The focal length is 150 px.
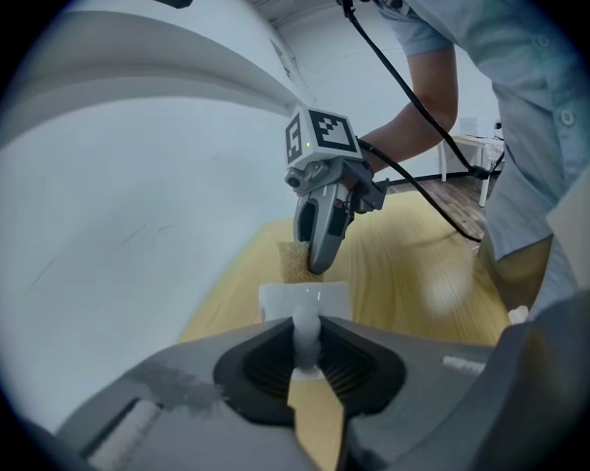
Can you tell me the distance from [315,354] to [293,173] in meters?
0.198

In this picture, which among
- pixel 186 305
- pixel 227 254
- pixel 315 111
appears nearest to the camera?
pixel 315 111

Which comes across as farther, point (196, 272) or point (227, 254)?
point (227, 254)

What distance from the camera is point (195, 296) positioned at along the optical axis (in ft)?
1.066

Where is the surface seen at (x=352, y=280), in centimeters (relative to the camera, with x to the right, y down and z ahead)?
(10.6, 8.3, 25.2)

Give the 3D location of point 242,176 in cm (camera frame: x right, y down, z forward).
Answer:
(-21.4, -24.2, 56.0)

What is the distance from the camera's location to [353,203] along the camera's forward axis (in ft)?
0.657

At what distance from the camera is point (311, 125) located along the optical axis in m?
0.134

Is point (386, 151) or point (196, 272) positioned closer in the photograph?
point (386, 151)

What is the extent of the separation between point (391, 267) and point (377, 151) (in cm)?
20.1

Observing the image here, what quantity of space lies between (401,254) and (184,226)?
510 millimetres

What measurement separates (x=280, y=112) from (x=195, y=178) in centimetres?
109.3

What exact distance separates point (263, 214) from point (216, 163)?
0.298 meters

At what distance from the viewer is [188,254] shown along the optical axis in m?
0.329

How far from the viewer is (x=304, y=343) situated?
0.089 m

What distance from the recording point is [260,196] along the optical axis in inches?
26.16

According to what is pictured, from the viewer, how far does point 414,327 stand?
13.9 cm

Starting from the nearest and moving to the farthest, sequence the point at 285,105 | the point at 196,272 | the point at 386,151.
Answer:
the point at 386,151
the point at 196,272
the point at 285,105

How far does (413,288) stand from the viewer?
18.6 cm

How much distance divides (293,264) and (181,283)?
0.316 metres

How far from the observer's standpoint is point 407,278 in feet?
0.676

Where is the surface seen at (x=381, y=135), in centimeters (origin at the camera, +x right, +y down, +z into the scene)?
(13.4, -15.9, 18.5)
